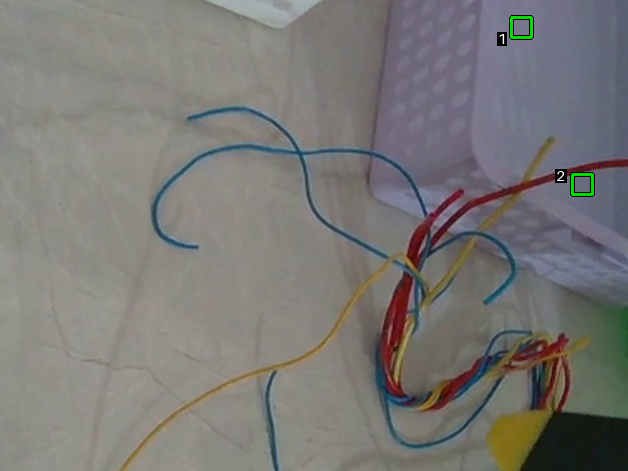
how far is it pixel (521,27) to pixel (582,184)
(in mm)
121 mm

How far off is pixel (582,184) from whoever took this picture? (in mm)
499 mm

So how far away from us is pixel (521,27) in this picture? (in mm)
493 mm

